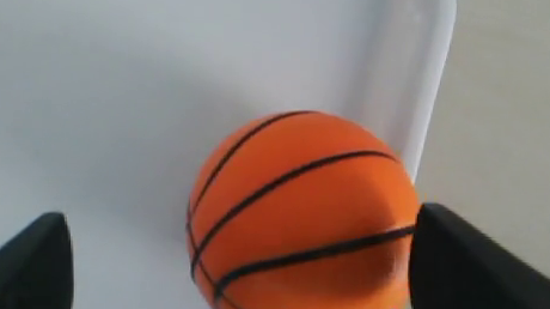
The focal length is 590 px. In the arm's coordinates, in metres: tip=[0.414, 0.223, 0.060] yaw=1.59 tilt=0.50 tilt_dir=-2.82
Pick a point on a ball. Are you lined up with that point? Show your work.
Ball: at (304, 232)
Where the gripper would land: (242, 248)
Gap right in the image: about 0.013 m
Gap up in the image: about 0.004 m
Image right, in the arm's axes = (cos(yaw), sin(yaw)) = (cos(1.59), sin(1.59)) = (-0.019, 1.000)
Image up, in the arm's axes = (-sin(yaw), cos(yaw)) = (-1.000, -0.019)
Move = gap right * image right + gap up * image up = 0.013 * (-0.019, 1.000) + 0.004 * (-1.000, -0.019) = (-0.004, 0.013) m
Target = tip + move = (0.414, 0.223) + (-0.004, 0.013) = (0.410, 0.236) m
Distance to move = sqrt((-0.004)^2 + 0.013^2) = 0.014 m
Lined up (within 0.02 m)? 0.014 < 0.02, so yes
